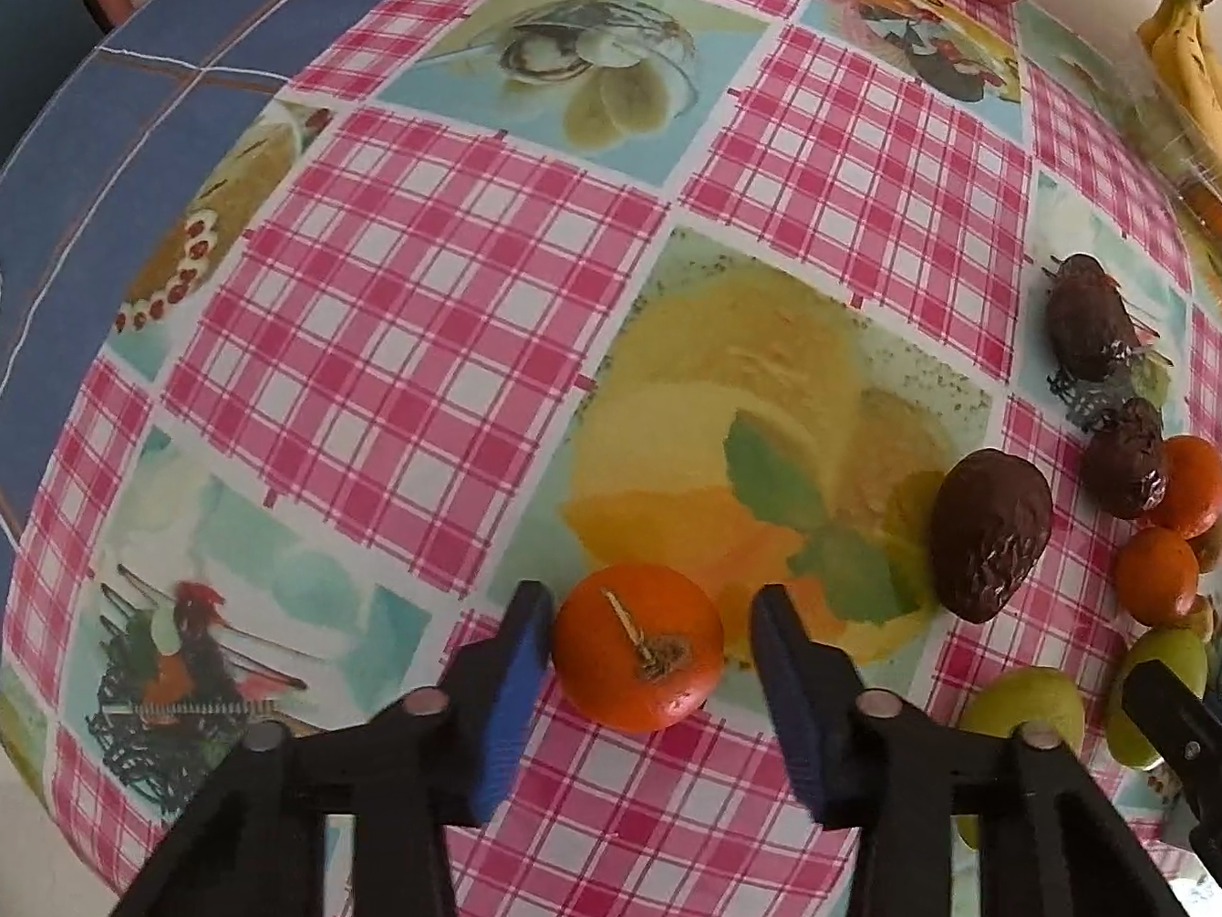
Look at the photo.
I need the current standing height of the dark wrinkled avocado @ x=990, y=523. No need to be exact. 0.03 m
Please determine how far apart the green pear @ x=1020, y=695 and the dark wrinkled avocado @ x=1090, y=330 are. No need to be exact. 0.11 m
